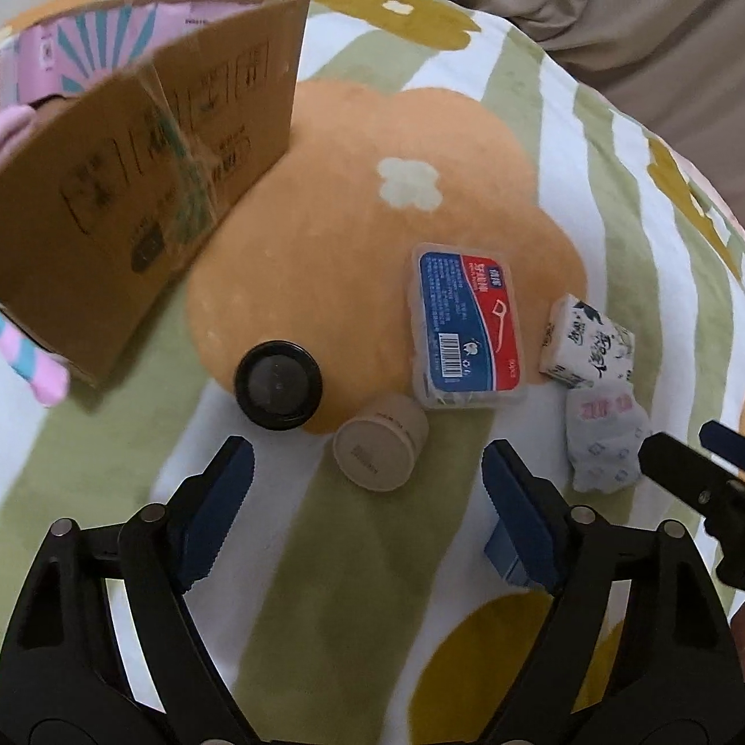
To push the cardboard box at (160,128) off the farther of the photo's left and right edges, which side of it do I poke, left or right?
1) left
2) right
1)
Which way, right or left, should you tell someone standing in front of the camera and facing it to turn so the cardboard box at (160,128) is straight ahead?
1) left
2) right
2)
